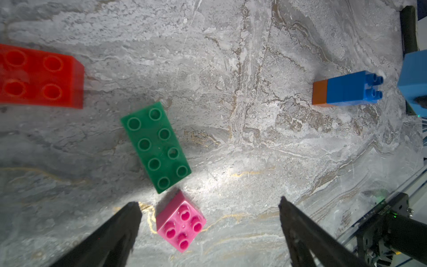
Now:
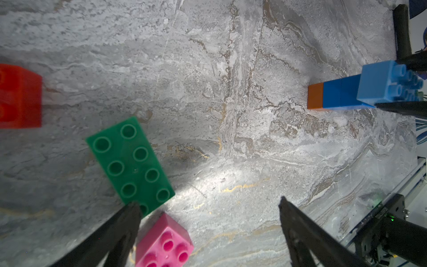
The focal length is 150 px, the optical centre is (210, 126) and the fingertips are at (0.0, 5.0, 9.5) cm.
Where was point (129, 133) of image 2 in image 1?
[156, 115]
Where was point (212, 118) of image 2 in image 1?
[224, 109]
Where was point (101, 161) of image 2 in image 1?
[132, 138]
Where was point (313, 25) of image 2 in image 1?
[319, 25]
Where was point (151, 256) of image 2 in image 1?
[171, 224]
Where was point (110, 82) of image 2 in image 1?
[138, 73]
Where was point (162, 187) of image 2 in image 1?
[181, 164]
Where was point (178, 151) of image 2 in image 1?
[193, 137]
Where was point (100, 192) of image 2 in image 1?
[127, 168]
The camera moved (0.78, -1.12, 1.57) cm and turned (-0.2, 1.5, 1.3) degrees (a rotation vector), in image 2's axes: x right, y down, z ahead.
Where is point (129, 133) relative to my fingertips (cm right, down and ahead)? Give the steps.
Match in image 1: (156, 115)
Lens distortion: small
Without the rotation = (156, 115) rotated by (0.2, -1.5, -1.3) degrees = (151, 116)
Parallax in x = 151 - 129 = 22 px
Pixels from centre = 151 - 210 = -59 px
Depth = (focal length * move right - pixels from centre * move ahead) / parallax = (150 * 0.78 - (-59) * 1.57) / 22 = (117 - (-92.63)) / 22 = 209.63 / 22 = 9.5 cm
Right of the camera = (x - centre x) * depth / focal length = (129 - 210) * 9.5 / 150 = -5.1 cm
Down from the camera = (y - centre y) * depth / focal length = (133 - 126) * 9.5 / 150 = 0.4 cm
From the fingertips = (right, down, depth) - fingertips = (-5.1, 0.4, 9.5) - (0.0, 5.0, 9.5) = (-5.1, -4.6, 0.0) cm
Would closing now pinch that exact spot? no
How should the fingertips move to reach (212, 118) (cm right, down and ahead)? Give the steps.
Match in image 1: (224, 109)
Lens distortion: small
Without the rotation = (224, 109) rotated by (0.2, -1.5, -1.3) degrees = (220, 108)
Parallax in y = 108 - 118 = -10 px
Pixels from centre = 108 - 126 = -18 px
Depth = (focal length * move down - pixels from centre * move ahead) / parallax = (150 * (-1.12) - (-18) * 1.57) / (-10) = (-168 - (-28.26)) / (-10) = -139.74 / (-10) = 14.0 cm
Right of the camera = (x - centre x) * depth / focal length = (212 - 210) * 14.0 / 150 = 0.2 cm
Down from the camera = (y - centre y) * depth / focal length = (118 - 126) * 14.0 / 150 = -0.7 cm
From the fingertips = (right, down, depth) - fingertips = (0.2, -0.7, 14.0) - (0.0, 5.0, 9.5) = (0.2, -5.7, 4.5) cm
Would closing now pinch that exact spot? no
